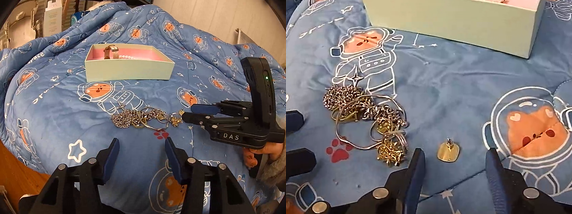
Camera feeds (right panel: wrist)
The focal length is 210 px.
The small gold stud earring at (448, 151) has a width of 14 mm.
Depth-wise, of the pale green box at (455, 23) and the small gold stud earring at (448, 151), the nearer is the small gold stud earring.
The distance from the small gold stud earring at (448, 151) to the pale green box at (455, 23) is 118 mm.
